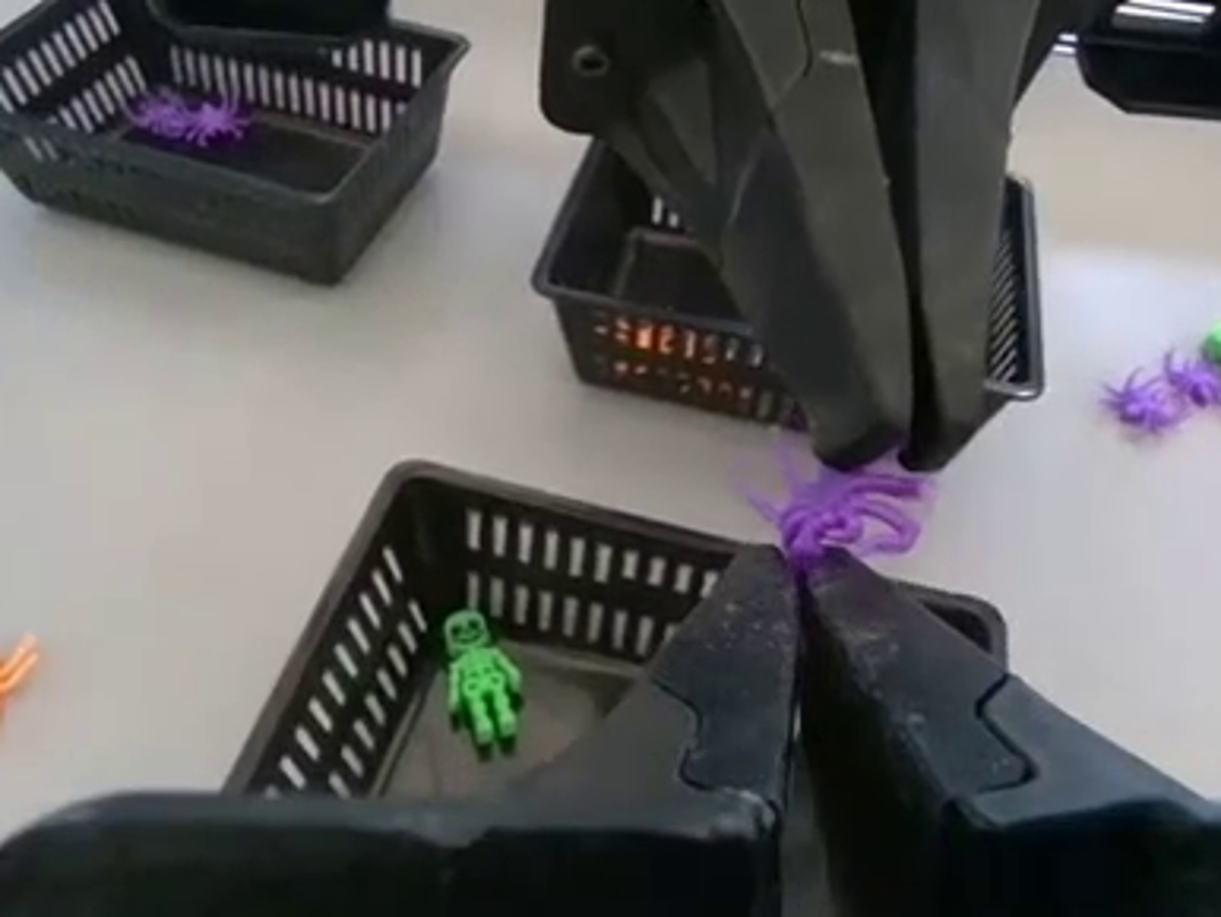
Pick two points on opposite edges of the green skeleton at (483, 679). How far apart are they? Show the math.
True size ~ 3.4 cm
Endpoints: (478, 616), (490, 748)
Size in the image = sqrt((490 - 478)**2 + (748 - 616)**2) = 133 px
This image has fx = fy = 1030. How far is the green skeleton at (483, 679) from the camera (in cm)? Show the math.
Depth = focal length * true size / size in the image = 1030 * 3.4 / 133 = 26.3 cm
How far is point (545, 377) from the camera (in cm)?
35.2
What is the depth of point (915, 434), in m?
0.105
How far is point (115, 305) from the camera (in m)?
0.352
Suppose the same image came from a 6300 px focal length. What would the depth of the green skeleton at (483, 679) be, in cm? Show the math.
Depth = focal length * true size / size in the image = 6300 * 3.4 / 133 = 161.1 cm
